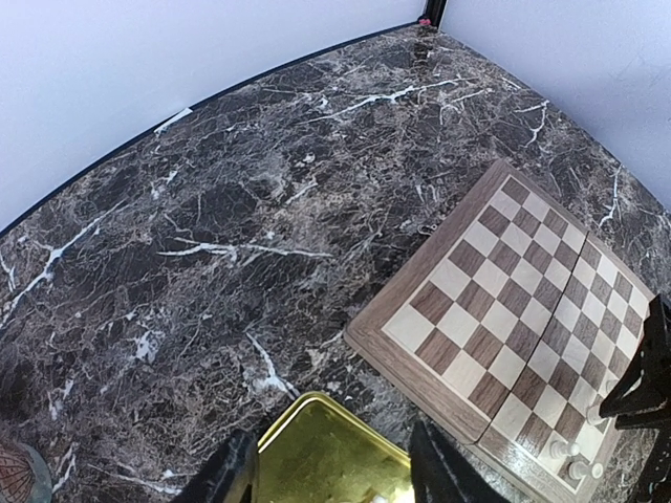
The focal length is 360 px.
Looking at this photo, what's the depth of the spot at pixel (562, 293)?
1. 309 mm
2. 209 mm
1. 309 mm
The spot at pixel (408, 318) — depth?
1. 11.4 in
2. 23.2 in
1. 11.4 in
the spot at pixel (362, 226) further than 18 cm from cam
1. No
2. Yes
2. Yes
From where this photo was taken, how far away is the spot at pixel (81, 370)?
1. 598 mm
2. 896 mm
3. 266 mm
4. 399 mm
3. 266 mm
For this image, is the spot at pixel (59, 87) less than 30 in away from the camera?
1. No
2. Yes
2. Yes
